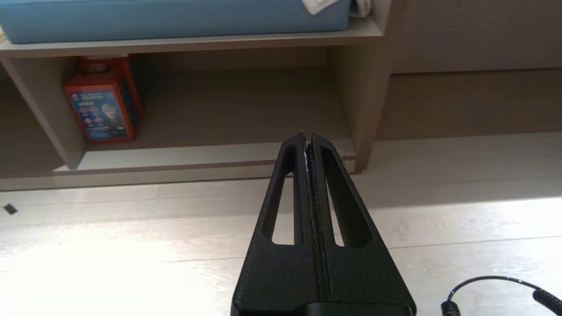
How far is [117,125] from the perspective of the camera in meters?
0.941

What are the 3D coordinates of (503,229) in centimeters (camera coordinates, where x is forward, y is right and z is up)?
(87.1, 57.7, -18.6)

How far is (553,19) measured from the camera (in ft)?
4.133

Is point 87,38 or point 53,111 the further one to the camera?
point 53,111

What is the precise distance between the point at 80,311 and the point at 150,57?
2.773ft

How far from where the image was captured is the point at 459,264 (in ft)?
2.628

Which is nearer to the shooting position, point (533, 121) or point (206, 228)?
point (206, 228)

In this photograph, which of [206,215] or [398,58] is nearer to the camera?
[206,215]

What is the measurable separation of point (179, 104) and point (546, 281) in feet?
3.620

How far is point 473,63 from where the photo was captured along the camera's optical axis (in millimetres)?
1362

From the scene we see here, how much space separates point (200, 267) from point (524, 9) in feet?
4.618

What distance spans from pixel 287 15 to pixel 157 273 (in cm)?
64.4

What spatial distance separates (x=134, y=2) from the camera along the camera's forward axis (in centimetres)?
64.8

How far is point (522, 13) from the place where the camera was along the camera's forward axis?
4.044ft

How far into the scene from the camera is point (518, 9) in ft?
4.010

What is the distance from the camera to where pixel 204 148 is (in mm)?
970

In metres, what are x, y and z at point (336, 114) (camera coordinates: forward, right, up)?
(1.080, 0.179, 0.140)

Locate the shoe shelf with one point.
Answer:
[203,156]
